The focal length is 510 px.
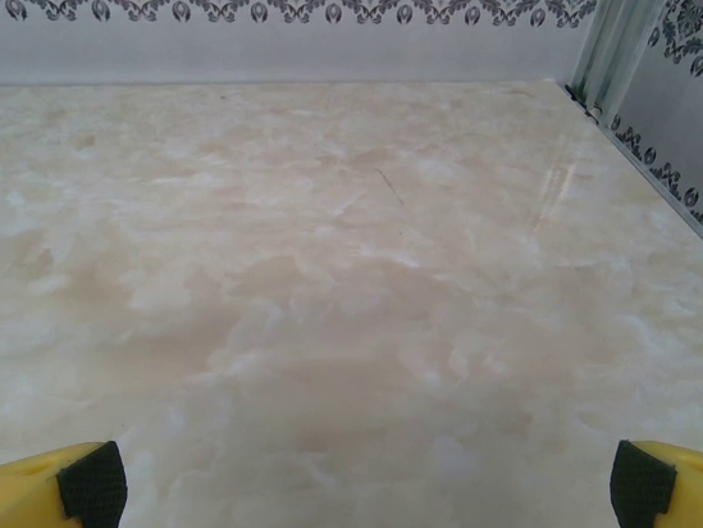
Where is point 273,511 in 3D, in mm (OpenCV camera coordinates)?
(-27, 86, 172)

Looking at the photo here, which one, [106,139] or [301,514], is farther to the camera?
[106,139]

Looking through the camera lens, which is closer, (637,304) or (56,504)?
(56,504)

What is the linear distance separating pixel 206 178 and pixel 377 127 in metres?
0.13

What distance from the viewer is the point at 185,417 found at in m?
0.20

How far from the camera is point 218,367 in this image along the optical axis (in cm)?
21.4

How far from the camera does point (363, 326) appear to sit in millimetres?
233

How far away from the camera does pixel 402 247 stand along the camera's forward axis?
273 millimetres

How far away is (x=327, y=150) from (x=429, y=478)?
226 mm

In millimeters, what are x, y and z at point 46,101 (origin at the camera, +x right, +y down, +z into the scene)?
(-218, -116, 368)

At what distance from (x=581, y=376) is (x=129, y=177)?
27.2 cm

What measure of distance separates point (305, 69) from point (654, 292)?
0.32 m

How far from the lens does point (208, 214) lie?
11.27 inches

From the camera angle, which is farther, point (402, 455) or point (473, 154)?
point (473, 154)

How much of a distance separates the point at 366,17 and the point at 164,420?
0.35 metres

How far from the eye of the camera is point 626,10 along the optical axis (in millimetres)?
421

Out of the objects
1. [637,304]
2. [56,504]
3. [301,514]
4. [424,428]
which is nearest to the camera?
[56,504]

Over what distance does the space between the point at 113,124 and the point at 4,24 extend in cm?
13.3

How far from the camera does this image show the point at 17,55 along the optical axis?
0.40 m

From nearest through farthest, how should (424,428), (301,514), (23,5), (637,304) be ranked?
(301,514), (424,428), (637,304), (23,5)

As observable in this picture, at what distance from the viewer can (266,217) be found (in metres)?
0.29

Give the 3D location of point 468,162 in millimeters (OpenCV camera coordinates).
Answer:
(79, -68, 339)

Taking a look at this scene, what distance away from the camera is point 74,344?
0.22 meters
